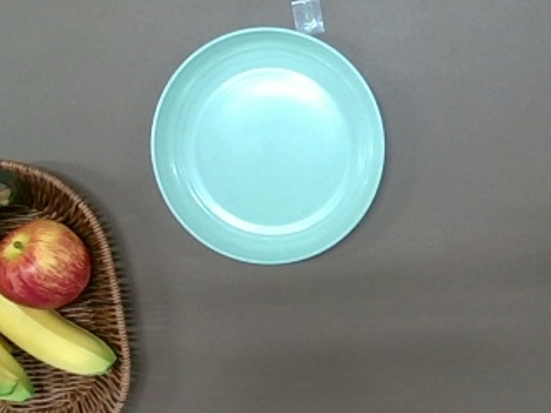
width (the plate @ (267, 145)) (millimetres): 195
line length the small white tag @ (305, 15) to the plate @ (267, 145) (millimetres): 114
